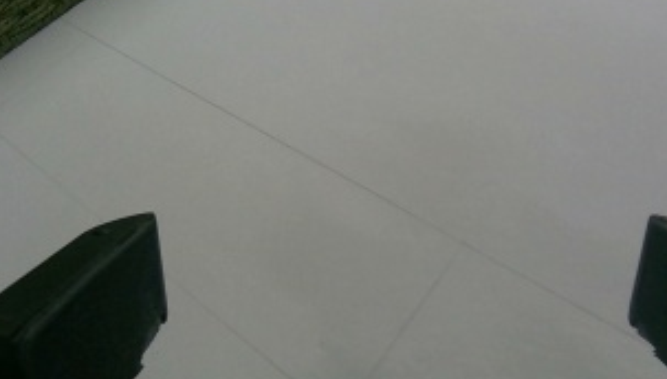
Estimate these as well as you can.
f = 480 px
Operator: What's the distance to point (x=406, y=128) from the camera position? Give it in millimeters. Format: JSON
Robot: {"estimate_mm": 260}
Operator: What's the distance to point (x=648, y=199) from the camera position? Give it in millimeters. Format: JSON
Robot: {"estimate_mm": 212}
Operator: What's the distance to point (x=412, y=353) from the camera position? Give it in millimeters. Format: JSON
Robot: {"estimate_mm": 194}
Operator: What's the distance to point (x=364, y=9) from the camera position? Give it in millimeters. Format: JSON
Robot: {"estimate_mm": 322}
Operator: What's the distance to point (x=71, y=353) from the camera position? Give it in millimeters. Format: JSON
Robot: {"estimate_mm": 65}
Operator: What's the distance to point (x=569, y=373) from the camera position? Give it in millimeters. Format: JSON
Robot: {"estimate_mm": 179}
